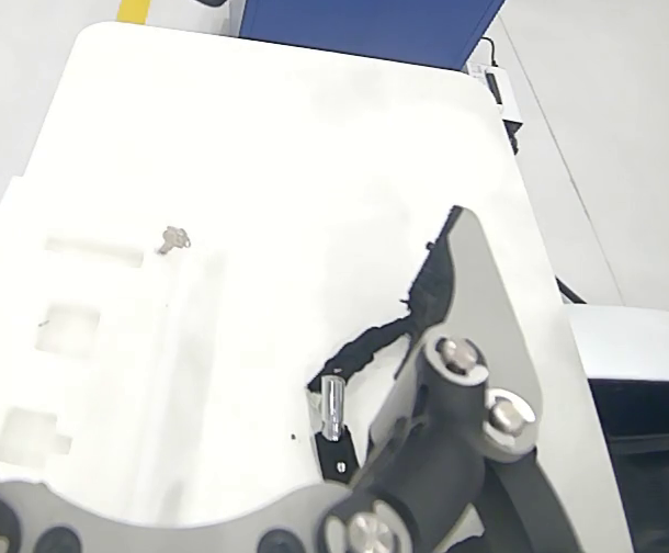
The distance between the camera and the key at (171, 239) comes out to 0.496 meters.
Pixel (132, 260) is at a depth of 0.480 meters.
From the viewpoint of this photo, pixel (489, 450) is 0.092 meters away.
Pixel (416, 137) and the key at (171, 239) are 0.374 meters apart.
The distance between the lens and pixel (203, 126) is 0.624 meters.
Pixel (416, 137) sits 0.721 meters from the camera.
